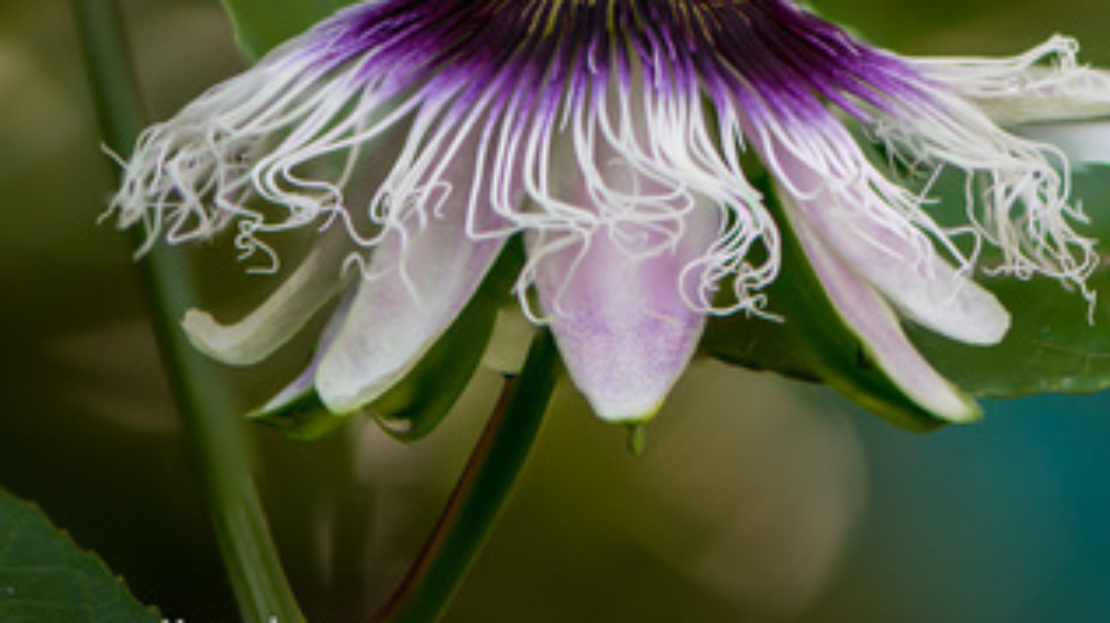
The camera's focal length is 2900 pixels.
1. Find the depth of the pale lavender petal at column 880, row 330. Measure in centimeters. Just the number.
17.6
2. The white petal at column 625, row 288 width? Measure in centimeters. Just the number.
1.0
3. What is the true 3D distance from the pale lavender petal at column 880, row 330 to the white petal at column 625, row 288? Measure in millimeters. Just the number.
16
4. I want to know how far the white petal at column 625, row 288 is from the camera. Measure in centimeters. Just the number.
17.4
